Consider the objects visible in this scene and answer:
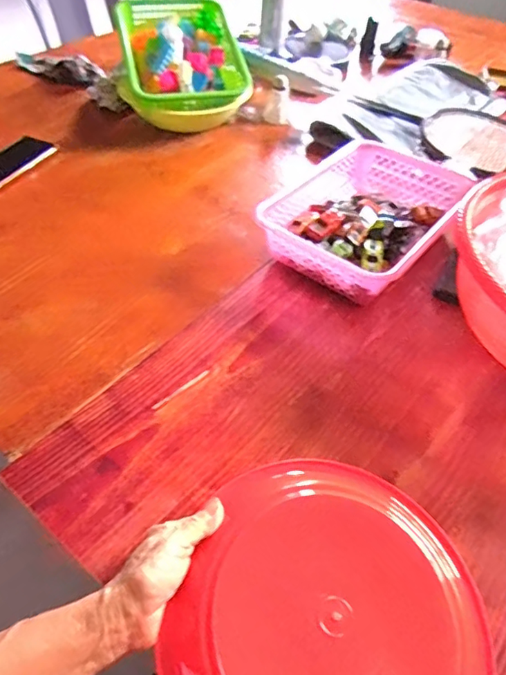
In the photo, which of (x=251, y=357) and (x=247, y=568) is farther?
(x=251, y=357)

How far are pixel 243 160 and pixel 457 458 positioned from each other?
2.128ft

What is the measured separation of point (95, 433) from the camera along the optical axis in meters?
0.531

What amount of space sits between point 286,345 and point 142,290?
208 mm

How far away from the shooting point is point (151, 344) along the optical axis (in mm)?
612

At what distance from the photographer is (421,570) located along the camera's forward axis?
1.346ft

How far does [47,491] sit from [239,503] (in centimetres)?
19.5

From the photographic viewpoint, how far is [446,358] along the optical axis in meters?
0.617

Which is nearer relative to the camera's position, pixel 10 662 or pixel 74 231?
pixel 10 662

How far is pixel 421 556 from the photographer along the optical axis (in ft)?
1.369

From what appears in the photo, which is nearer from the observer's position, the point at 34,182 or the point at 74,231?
the point at 74,231

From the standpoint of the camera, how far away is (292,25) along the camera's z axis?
1381mm

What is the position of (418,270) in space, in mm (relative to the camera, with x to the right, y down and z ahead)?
(236, -95, 719)

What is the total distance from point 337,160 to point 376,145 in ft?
0.259

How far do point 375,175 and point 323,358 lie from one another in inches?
15.43

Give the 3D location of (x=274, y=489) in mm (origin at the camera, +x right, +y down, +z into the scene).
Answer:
(18, 132, 437)

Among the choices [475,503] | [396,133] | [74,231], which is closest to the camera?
[475,503]

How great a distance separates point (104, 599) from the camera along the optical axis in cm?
36.1

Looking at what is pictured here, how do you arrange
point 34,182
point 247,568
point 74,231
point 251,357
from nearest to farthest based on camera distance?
point 247,568, point 251,357, point 74,231, point 34,182

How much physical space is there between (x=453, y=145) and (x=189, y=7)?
23.80 inches

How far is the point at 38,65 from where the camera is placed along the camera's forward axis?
3.798 ft

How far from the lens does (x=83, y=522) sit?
0.465 meters

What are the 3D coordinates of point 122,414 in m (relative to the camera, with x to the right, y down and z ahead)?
(-0.142, 0.084, 0.547)
